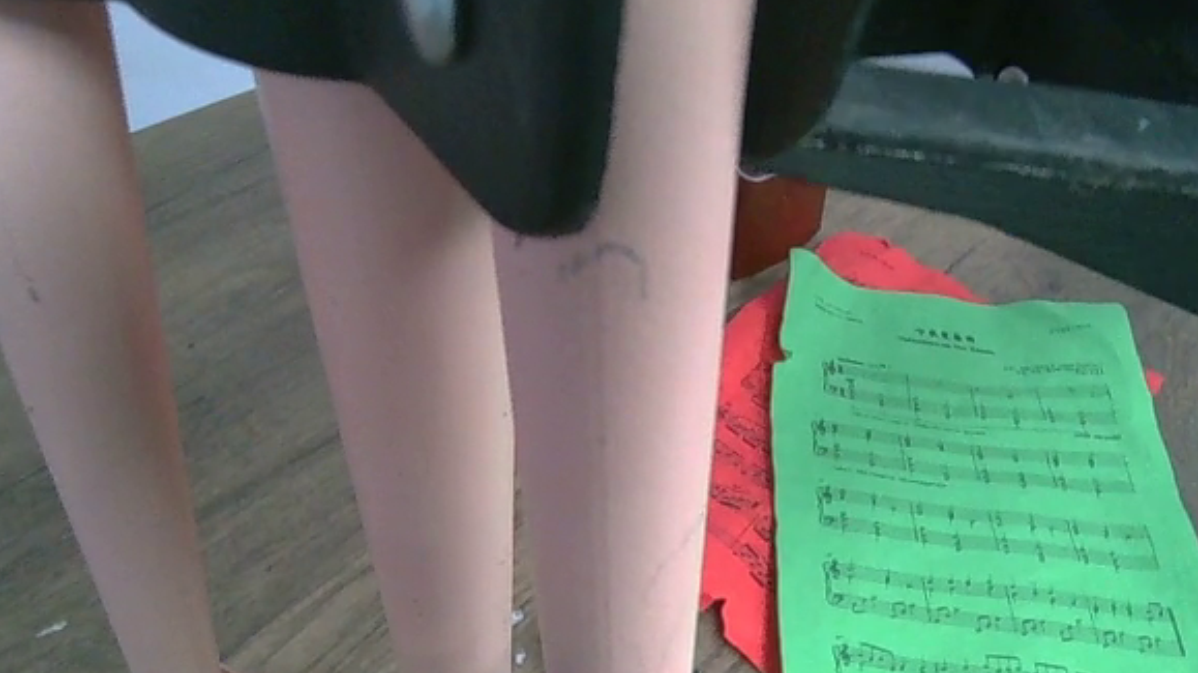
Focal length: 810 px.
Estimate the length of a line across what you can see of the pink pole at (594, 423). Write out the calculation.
Physical span ≈ 1.4 cm
Endpoints: (517, 416), (713, 434)
Span in the image = √((713 − 517)² + (434 − 416)²) = 197 px
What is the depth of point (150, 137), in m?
0.528
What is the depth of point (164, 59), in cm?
52.2
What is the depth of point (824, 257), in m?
0.512
